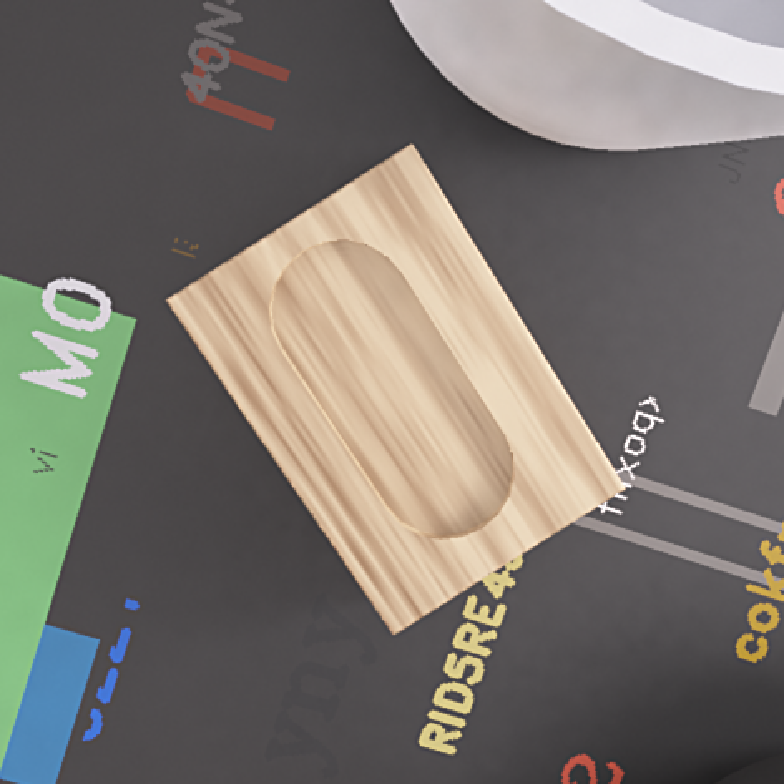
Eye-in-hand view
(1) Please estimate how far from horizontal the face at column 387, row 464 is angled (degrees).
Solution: 0 degrees
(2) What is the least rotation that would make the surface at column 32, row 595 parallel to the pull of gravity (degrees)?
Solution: 90 degrees
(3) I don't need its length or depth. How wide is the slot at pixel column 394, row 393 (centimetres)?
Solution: 3.1 centimetres
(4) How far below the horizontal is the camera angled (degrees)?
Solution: 83 degrees
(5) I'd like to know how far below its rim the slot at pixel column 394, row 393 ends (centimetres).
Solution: 0.4 centimetres
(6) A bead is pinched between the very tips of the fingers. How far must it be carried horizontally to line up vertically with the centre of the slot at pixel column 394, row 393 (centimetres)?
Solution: 1.5 centimetres
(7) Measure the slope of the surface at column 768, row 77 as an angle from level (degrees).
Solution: 0 degrees
